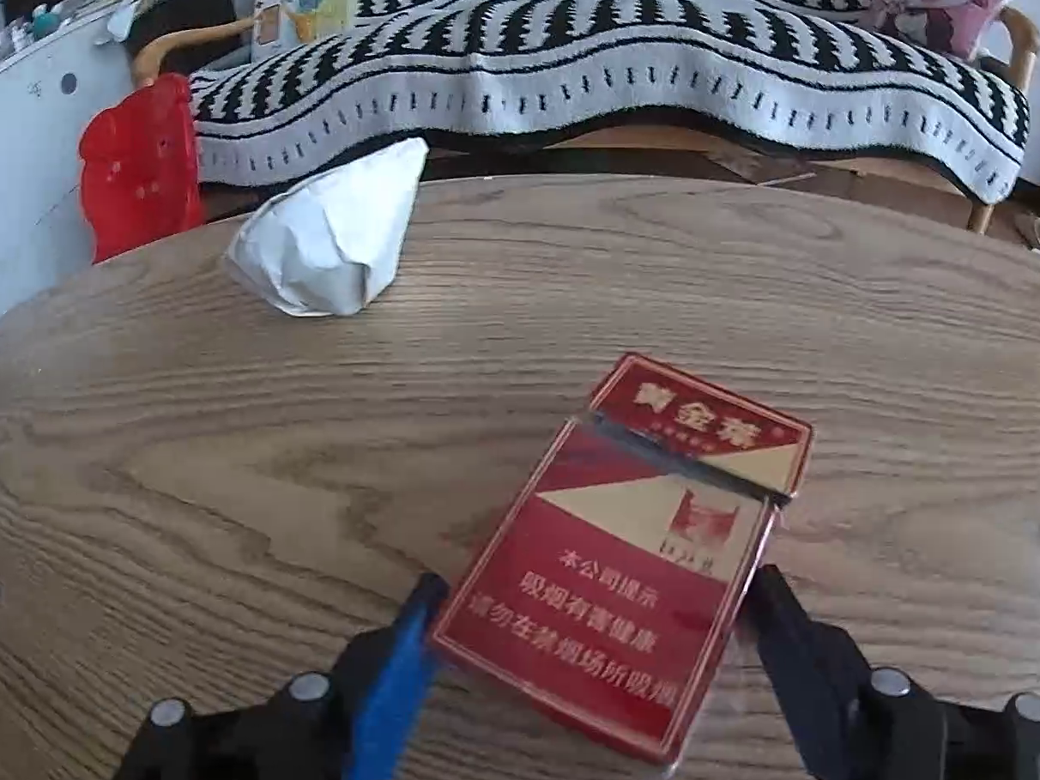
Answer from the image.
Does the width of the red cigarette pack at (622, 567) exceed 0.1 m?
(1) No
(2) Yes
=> 1
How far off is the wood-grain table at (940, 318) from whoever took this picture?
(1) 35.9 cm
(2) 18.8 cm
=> 2
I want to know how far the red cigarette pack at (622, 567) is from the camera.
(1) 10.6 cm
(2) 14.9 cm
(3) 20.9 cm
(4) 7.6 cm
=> 1
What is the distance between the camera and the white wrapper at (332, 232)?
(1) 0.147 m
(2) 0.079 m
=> 1
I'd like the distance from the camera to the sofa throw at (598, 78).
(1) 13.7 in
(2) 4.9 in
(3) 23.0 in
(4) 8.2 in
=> 3
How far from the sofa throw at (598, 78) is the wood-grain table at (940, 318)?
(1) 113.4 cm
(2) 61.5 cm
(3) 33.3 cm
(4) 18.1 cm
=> 2
